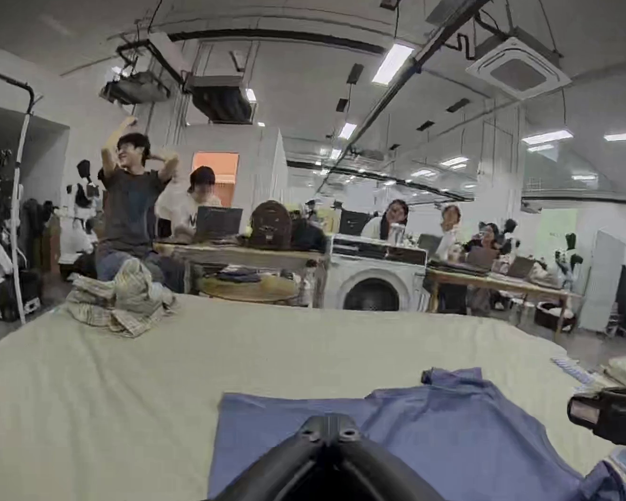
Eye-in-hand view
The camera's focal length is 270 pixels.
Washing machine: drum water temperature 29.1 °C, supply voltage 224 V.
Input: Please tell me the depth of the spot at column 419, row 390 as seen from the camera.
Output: 48.9 cm
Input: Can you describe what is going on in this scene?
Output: A gripper is held over a broad, pale cloth-covered surface with a garment spread out in front of it and a crumpled cloth farther back. Behind it, several people are gathered around tables with laptops, and a front-loading washing machine stands between the tables. The room looks like a workshop or lab with exposed ceiling fixtures.
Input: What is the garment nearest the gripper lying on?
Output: It is lying on a wide surface covered with a pale yellowish-cream cloth.
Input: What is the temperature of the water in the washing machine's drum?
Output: The water in the drum is at 29.1 °C.
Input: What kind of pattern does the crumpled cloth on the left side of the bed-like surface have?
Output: The crumpled cloth has a plaid or checked pattern.
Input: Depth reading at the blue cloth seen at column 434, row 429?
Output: 38.1 cm
